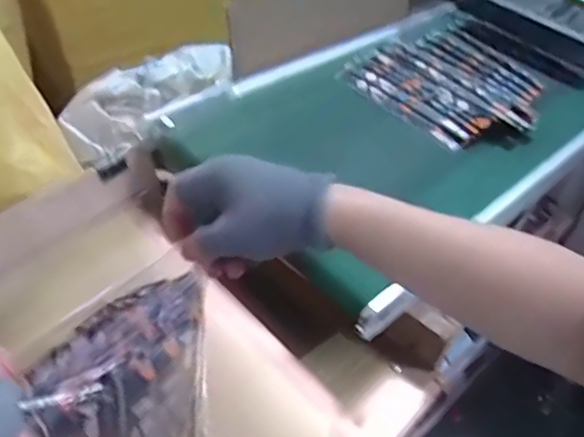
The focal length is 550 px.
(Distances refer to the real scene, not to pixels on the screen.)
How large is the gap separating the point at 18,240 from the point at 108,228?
119mm

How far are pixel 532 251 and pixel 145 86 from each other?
36.71 inches

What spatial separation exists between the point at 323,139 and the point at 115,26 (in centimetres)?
60.2

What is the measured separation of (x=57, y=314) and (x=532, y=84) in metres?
0.832

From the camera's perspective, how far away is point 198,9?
52.28 inches

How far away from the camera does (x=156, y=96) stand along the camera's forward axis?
3.739 feet

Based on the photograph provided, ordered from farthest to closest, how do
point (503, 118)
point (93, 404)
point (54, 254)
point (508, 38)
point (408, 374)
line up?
point (508, 38), point (54, 254), point (503, 118), point (408, 374), point (93, 404)

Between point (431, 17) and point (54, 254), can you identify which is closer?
point (54, 254)

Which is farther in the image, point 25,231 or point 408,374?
point 25,231

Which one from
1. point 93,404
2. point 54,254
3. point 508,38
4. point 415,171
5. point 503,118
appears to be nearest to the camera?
point 93,404

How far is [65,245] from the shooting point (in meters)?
0.847

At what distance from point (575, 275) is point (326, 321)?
0.502m

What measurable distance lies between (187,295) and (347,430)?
0.287 m

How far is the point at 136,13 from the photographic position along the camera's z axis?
1345 mm

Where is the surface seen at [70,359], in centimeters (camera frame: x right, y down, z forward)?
(-14.2, 9.1, 36.8)

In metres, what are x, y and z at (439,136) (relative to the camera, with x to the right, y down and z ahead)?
(0.208, -0.115, 0.756)

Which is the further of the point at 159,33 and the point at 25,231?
the point at 159,33

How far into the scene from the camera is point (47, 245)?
83.7 cm

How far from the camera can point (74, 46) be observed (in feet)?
4.517

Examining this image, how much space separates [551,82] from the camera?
87.1 centimetres

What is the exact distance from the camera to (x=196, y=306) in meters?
0.404

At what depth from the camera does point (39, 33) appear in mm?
1189

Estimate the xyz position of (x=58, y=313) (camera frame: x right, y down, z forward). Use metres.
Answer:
(-0.350, 0.145, 0.864)
